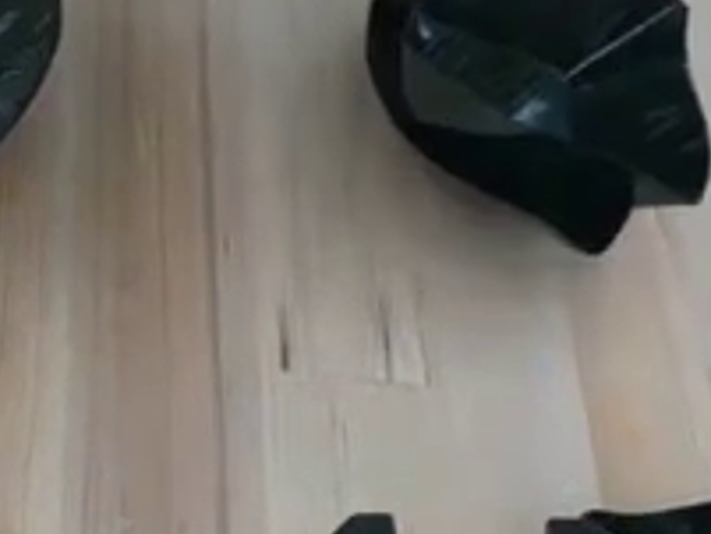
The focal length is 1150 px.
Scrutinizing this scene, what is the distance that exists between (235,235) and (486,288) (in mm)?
69

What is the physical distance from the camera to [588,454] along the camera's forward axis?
0.951 feet

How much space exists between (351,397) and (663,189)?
0.323 feet

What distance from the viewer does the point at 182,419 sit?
0.821ft

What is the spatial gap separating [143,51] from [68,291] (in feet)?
0.242

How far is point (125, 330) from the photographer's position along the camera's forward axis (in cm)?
25.5

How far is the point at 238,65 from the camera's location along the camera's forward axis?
1.012 feet

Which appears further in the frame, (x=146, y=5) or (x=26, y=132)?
(x=146, y=5)

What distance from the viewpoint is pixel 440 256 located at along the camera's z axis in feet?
0.994

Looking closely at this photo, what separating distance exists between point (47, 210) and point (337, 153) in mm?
80

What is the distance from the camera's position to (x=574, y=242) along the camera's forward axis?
1.014ft

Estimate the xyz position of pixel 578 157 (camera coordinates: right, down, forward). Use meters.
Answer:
(0.057, -0.027, 0.296)

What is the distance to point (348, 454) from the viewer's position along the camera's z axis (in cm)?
26.2

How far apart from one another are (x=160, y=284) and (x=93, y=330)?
21 mm

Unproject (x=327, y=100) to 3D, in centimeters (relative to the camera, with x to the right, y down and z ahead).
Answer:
(-0.8, -4.4, 31.4)

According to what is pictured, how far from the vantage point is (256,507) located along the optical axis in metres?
0.246

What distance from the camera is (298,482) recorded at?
9.99 inches

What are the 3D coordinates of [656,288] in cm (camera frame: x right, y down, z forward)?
(8.6, 0.7, 33.0)

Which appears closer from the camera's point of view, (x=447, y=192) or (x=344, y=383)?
(x=344, y=383)
